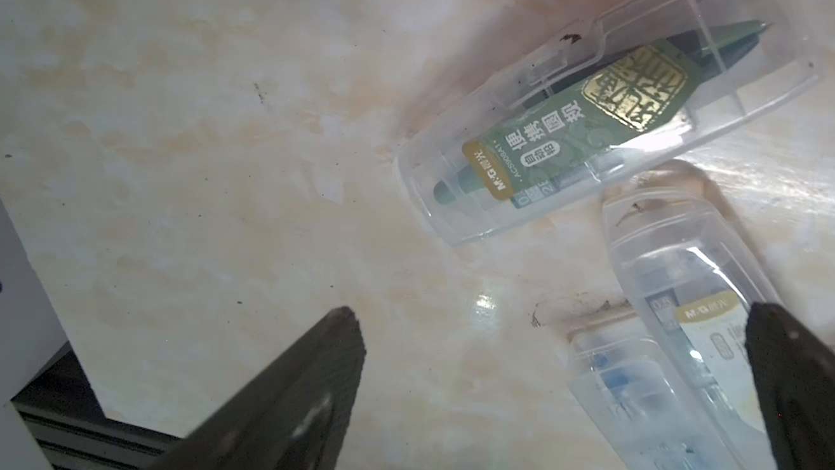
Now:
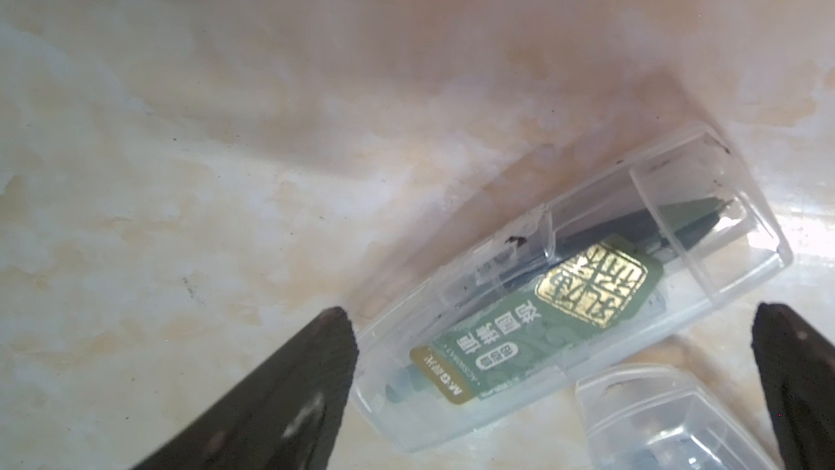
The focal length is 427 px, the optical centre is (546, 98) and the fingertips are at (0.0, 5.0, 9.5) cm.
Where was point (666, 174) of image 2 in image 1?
out of view
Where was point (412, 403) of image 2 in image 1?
[458, 204]
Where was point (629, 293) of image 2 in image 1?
[668, 98]
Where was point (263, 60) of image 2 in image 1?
out of view
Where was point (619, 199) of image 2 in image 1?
[669, 8]
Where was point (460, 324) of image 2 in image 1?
[509, 121]
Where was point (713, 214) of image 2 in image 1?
[754, 35]
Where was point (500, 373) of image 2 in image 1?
[541, 171]
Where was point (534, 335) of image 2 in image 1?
[576, 135]
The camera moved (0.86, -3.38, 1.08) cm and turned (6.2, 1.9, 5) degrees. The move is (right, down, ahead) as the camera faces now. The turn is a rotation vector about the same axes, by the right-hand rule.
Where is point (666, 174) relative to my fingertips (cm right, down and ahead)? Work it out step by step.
Match in image 1: out of view, so can't triangulate
Depth by eye: about 10.9 cm
Right of the camera = (x - centre x) * depth / focal length = (666 - 546) * 10.9 / 427 = 3.1 cm
Down from the camera = (y - centre y) * depth / focal length = (174 - 98) * 10.9 / 427 = 1.9 cm
Offset = (right, down, depth) - fingertips = (3.1, 1.9, 10.9) - (0.0, 5.0, 9.5) = (3.1, -3.1, 1.4) cm
Is that point where the fingertips would close? no
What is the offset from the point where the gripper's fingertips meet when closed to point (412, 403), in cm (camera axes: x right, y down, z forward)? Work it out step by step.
Match in image 1: (458, 204)
Lens distortion: small
Without the rotation = (458, 204) rotated by (-6.2, -1.9, -5) degrees = (452, 264)
Shift in y = 264 - 403 = -139 px
Pixels from centre = 264 - 98 = 166 px
Depth = (focal length * move down - pixels from centre * move ahead) / shift = (427 * (-3.38) - 166 * 1.08) / (-139) = (-1443.26 - 179.28) / (-139) = -1622.54 / (-139) = 11.7 cm
Right of the camera: about -3.7 cm
Down from the camera: about 7.9 cm
Offset = (right, down, depth) - fingertips = (-3.7, 7.9, 11.7) - (0.0, 5.0, 9.5) = (-3.7, 2.9, 2.2) cm
Is that point where the fingertips would close? no
